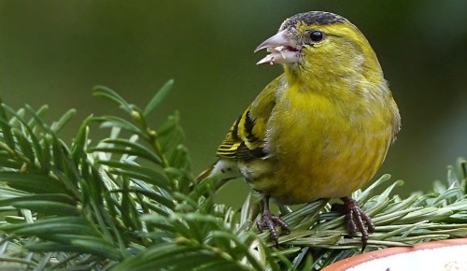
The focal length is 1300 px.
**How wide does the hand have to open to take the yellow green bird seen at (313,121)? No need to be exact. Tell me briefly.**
4 centimeters, roughly.

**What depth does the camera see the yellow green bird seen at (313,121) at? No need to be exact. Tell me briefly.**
40 centimeters, roughly.

